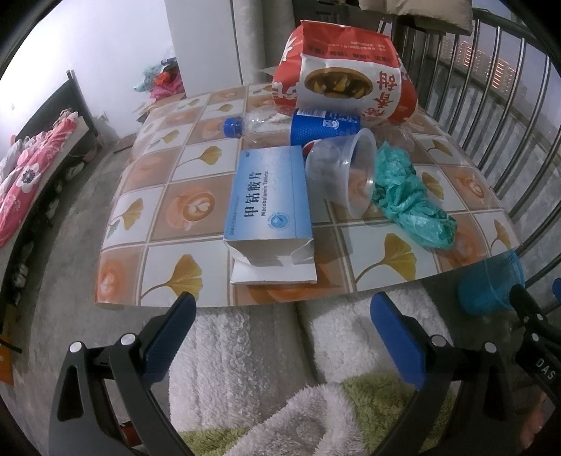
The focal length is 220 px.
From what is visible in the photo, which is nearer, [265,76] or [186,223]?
[186,223]

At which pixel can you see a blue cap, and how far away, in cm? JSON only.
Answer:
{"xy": [233, 127], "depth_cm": 26.0}

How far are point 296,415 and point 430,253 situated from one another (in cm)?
19.2

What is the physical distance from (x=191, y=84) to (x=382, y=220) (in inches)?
44.06

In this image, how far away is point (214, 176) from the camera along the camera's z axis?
259 millimetres

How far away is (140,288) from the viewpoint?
0.180 meters

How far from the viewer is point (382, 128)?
0.223 metres

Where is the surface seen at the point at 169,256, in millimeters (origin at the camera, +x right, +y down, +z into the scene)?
(-114, 22, 198)

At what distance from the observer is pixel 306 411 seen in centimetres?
11.8

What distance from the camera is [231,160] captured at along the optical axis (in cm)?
27.3

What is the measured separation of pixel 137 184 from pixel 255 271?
23.8cm

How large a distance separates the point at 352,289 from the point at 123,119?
7.280 ft

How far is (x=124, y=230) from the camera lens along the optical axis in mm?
221

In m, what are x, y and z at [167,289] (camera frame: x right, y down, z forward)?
(-0.107, 0.052, 0.179)

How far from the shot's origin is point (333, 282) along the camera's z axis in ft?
0.573

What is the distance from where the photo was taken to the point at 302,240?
16.5 centimetres

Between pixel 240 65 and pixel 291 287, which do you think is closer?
pixel 291 287

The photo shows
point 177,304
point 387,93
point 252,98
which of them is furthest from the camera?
point 252,98
